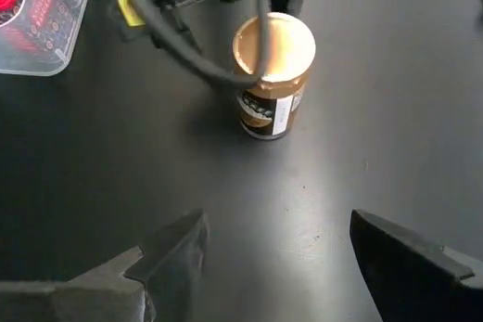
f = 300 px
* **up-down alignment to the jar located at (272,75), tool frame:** 42 mm up
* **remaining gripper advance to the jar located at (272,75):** 116 mm
